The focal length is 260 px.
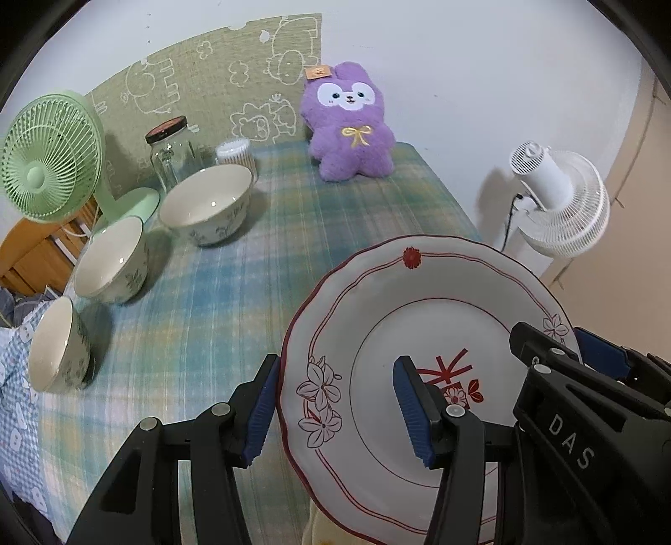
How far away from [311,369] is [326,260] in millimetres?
182

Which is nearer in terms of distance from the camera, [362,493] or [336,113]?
[362,493]

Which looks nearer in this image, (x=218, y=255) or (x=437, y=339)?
(x=437, y=339)

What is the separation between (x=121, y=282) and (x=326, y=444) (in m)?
0.27

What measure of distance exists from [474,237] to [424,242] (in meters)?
0.21

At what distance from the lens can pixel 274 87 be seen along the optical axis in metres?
0.34

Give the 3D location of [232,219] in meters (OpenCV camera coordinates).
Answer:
(-0.115, -0.080, 0.259)

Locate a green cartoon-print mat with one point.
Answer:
[218,80]

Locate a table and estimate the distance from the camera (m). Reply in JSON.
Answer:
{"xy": [260, 268], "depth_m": 0.279}

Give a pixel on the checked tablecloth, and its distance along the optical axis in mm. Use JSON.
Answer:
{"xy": [235, 294], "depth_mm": 261}

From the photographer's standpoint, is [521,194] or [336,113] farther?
[521,194]

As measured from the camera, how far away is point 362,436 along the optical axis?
0.373ft

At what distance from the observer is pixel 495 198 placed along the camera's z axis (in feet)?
2.08

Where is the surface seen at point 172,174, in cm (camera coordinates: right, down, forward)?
(-25.1, -17.9, 30.3)

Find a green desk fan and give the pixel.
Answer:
(50, 159)

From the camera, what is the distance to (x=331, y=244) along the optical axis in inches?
11.68

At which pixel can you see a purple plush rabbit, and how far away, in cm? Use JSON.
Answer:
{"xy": [350, 122], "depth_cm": 31.6}

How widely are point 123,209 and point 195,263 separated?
25.8 cm

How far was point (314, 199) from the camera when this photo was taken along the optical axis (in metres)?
0.35

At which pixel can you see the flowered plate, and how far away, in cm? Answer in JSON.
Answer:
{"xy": [420, 336], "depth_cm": 14.5}

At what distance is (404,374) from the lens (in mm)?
102

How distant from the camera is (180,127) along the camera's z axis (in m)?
0.27

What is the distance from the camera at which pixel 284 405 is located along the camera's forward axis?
0.10m
